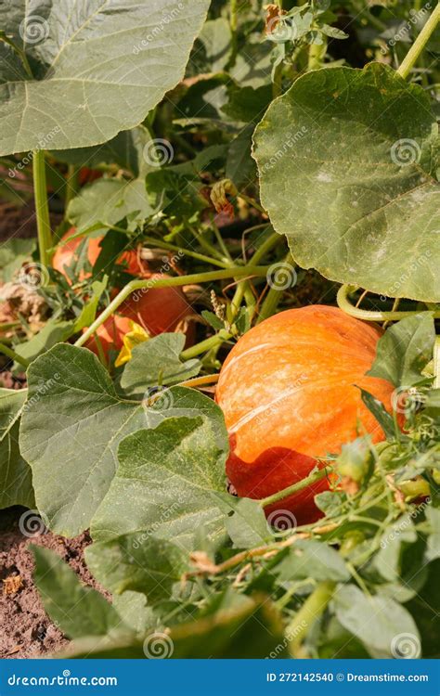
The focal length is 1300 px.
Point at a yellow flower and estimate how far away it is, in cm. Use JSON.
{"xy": [131, 342], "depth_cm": 170.3}
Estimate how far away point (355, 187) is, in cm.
146.6
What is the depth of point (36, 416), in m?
1.530
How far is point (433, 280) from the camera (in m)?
1.413
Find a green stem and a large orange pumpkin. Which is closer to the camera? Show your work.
Green stem: at (168, 284), depth: about 165.4 cm
Large orange pumpkin: at (296, 400), depth: about 146.6 cm
Compare the depths: 146.6 < 165.4
Closer: large orange pumpkin
